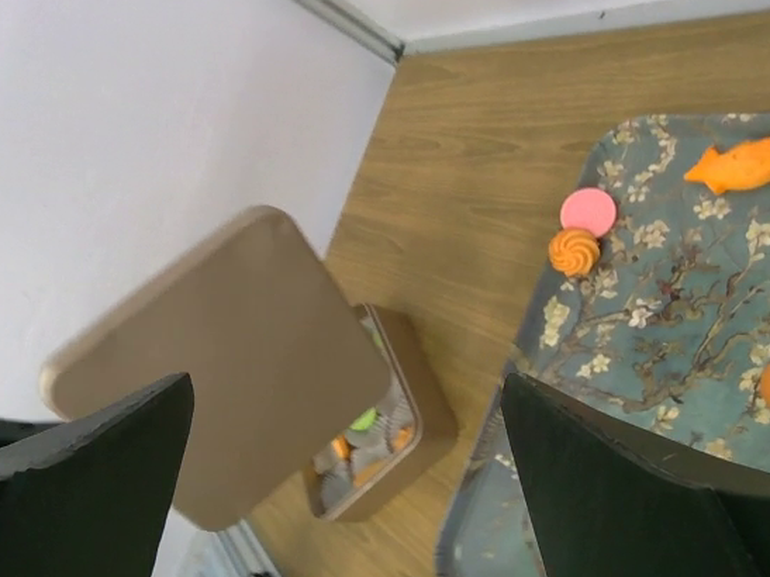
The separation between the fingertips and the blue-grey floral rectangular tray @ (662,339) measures 34.1 centimetres.
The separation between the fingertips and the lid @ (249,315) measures 20.7 centimetres.
